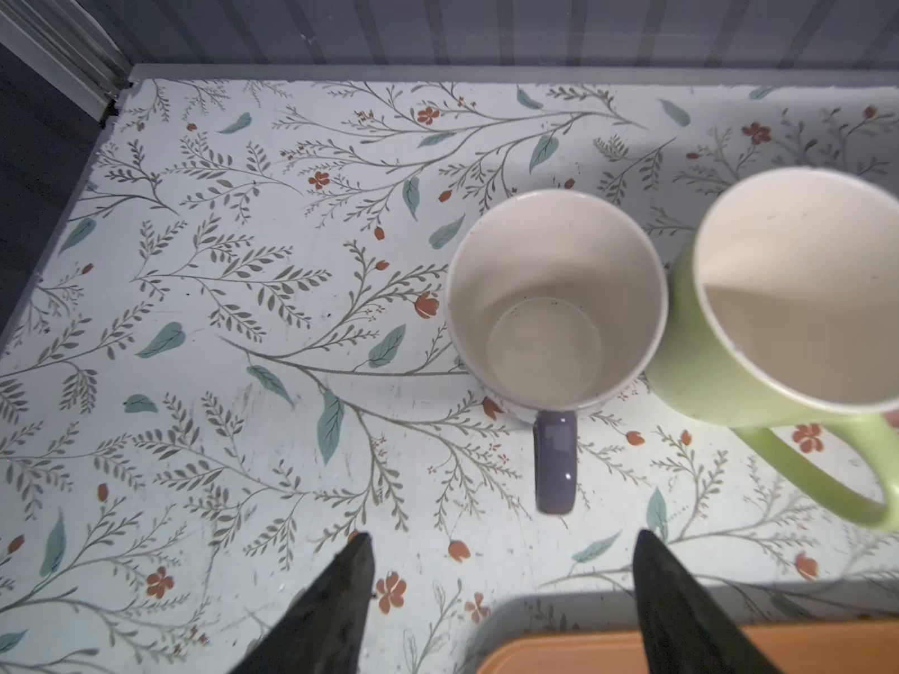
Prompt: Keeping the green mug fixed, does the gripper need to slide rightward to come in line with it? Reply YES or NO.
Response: YES

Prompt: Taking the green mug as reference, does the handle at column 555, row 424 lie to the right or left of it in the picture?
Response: left

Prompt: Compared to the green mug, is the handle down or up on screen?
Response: down

